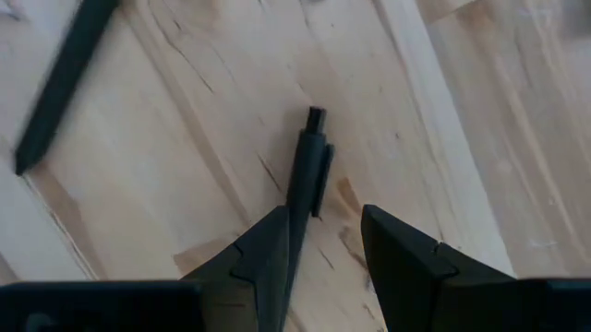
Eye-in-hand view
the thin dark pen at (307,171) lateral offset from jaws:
Left by 8mm
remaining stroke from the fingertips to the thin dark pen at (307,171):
8mm
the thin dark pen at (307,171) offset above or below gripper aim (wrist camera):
Up by 15mm
